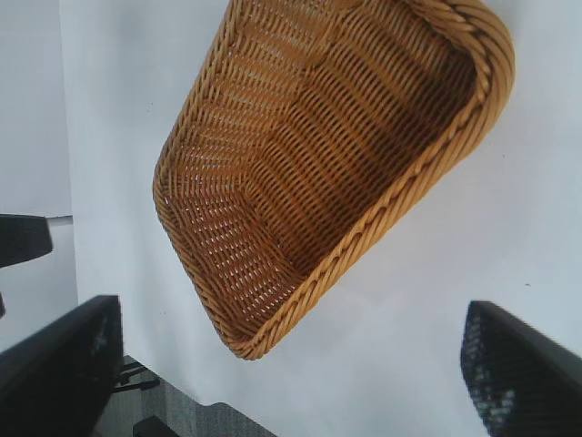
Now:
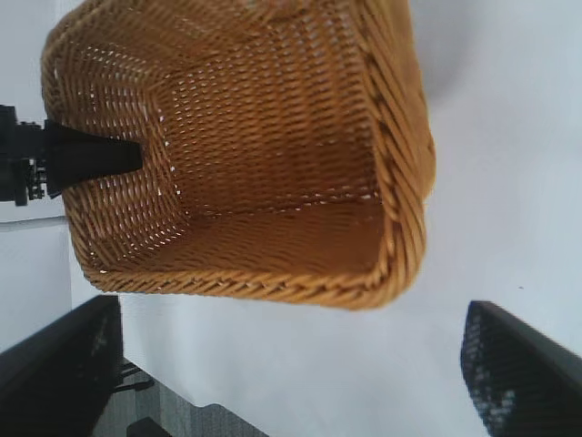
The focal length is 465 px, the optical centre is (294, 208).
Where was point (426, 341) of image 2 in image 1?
[431, 340]
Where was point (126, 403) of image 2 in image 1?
[132, 402]
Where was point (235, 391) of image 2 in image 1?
[241, 391]
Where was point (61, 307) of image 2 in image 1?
[67, 307]
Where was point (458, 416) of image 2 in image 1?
[464, 414]
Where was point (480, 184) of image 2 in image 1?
[484, 182]
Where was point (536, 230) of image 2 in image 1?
[541, 229]
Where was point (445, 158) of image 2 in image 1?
hidden
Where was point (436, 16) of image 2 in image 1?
hidden
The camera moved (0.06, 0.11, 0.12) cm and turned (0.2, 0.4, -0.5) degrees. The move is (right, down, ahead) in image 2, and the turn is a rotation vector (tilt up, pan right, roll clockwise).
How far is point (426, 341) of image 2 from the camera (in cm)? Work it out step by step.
Match in image 1: (431, 340)
Lens distortion: small
With the camera's turn undone = (431, 340) rotated by (-0.2, -0.4, 0.5) degrees = (426, 343)
Shift in y = 343 - 341 = 2 px, too small to triangulate
Depth ~ 32.7 cm
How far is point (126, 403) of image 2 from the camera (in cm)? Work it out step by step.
Match in image 1: (132, 402)
Lens distortion: small
With the camera's turn undone = (132, 402) rotated by (-0.2, -0.4, 0.5) degrees = (126, 403)
Shift in x = 126 - 126 = 0 px, too small to triangulate
Depth ~ 217.6 cm
